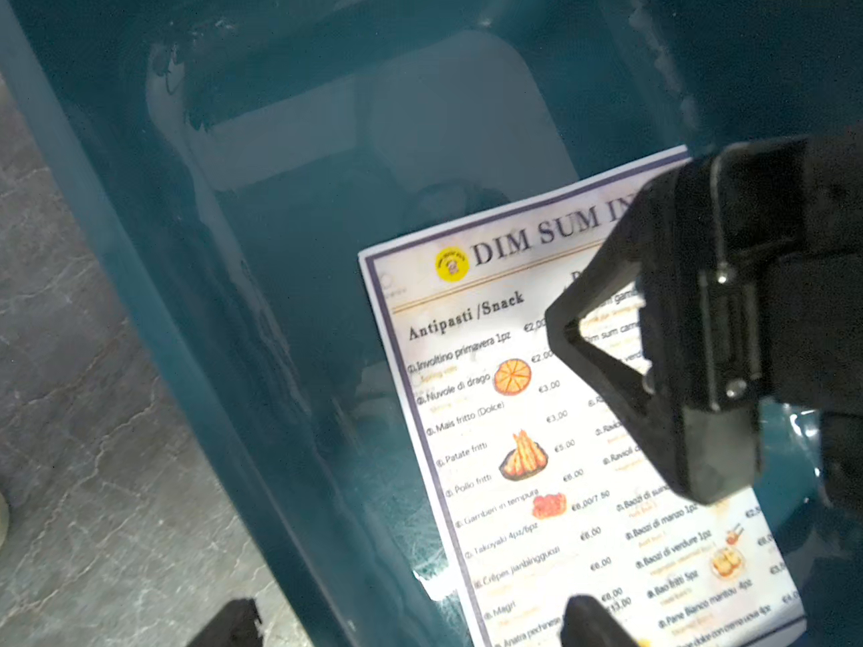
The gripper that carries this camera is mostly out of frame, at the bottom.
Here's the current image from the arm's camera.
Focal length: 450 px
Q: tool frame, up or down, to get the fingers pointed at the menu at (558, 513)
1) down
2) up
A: 1
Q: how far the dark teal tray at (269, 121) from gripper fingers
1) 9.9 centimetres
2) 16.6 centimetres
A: 2
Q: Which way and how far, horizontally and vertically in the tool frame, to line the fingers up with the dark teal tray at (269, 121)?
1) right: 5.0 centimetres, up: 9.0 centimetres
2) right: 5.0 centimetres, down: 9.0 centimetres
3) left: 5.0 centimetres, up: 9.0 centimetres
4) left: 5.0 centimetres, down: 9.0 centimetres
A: 3
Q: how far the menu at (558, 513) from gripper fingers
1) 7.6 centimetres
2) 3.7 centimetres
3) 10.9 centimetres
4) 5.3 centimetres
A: 3
